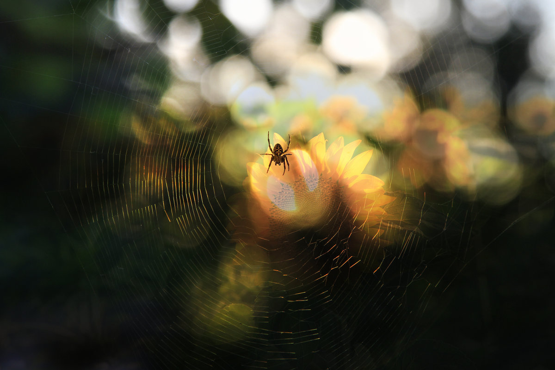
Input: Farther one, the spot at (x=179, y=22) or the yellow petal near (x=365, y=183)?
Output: spot at (x=179, y=22)
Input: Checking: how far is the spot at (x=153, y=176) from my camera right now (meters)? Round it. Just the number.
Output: 0.43
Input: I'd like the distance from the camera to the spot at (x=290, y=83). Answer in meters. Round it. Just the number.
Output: 0.39
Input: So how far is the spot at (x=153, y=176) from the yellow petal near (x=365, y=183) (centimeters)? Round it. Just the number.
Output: 26
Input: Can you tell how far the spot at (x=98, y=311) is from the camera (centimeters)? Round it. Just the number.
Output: 43
